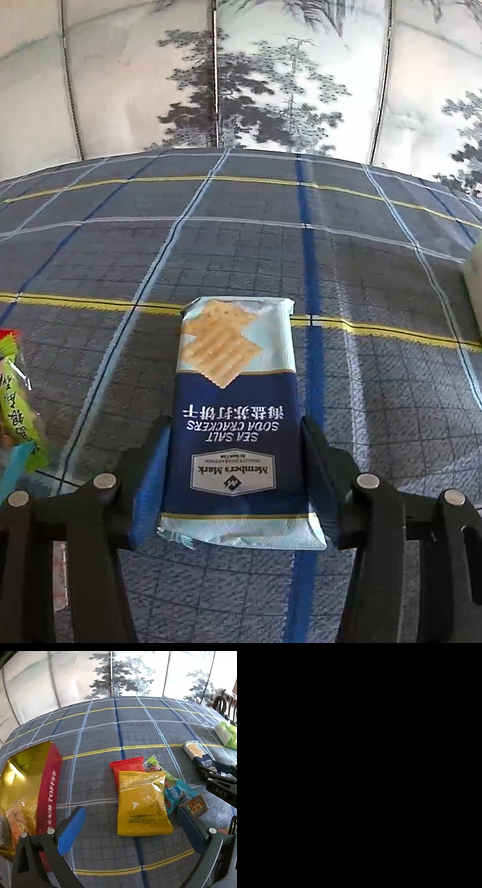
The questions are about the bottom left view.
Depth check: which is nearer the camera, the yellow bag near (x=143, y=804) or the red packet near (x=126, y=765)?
the yellow bag

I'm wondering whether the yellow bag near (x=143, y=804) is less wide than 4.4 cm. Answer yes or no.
no

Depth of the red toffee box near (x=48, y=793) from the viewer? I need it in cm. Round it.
14 cm

